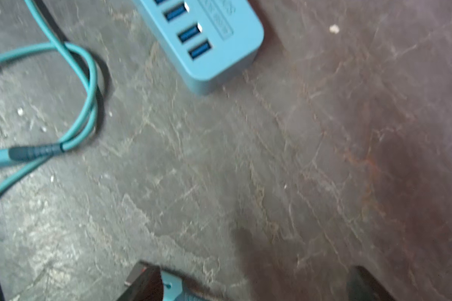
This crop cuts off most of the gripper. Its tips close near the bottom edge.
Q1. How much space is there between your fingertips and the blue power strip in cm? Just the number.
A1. 12.3

